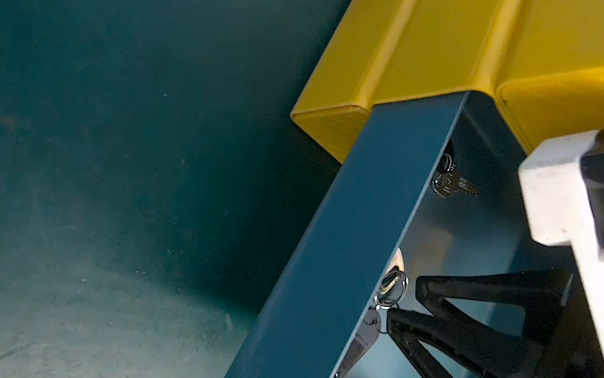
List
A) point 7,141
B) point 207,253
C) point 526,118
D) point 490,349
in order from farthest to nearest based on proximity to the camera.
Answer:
point 207,253, point 7,141, point 490,349, point 526,118

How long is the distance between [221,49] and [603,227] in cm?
21.0

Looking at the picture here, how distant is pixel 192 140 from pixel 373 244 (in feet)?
0.417

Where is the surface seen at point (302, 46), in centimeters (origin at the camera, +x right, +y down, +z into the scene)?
(0.2, -8.7, 27.7)

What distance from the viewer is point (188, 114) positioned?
24.2 cm

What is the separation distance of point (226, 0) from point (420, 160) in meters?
0.153

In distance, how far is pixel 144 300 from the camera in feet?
0.788

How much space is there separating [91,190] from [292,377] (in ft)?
0.418

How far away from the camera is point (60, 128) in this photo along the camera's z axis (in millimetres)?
213

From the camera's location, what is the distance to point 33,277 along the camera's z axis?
0.215 metres

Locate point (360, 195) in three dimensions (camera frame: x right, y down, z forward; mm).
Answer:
(26, 2, 180)

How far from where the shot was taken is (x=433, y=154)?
0.158 metres

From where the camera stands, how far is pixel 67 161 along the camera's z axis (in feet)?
0.709

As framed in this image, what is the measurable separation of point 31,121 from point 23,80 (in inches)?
0.65

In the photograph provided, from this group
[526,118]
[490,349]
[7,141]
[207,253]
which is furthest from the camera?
[207,253]

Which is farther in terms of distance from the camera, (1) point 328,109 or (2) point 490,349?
(1) point 328,109

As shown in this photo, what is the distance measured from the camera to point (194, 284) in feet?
0.832

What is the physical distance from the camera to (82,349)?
0.227 metres

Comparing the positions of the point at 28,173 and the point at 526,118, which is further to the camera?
the point at 28,173

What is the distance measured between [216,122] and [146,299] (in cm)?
9.1

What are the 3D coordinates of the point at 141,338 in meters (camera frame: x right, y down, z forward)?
(-0.076, 0.068, 0.241)

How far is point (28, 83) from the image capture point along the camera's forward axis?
0.674 ft

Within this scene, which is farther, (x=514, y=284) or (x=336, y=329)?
(x=514, y=284)
